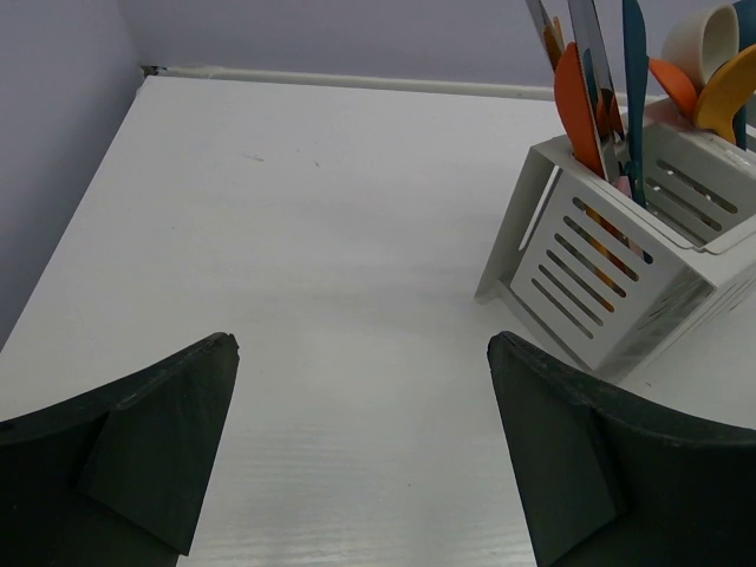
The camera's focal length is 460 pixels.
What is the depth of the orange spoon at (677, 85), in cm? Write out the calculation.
Real size ~ 3.3 cm
Edge pixels: (658, 59), (695, 109)
Size in pixels = sqrt((695 - 658)**2 + (109 - 59)**2) = 62 px
Depth = focal length * real size / size in pixels = 460 * 3.3 / 62 = 24.5 cm
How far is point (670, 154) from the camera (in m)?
0.257
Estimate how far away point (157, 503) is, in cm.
9.8
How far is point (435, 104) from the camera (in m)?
0.495
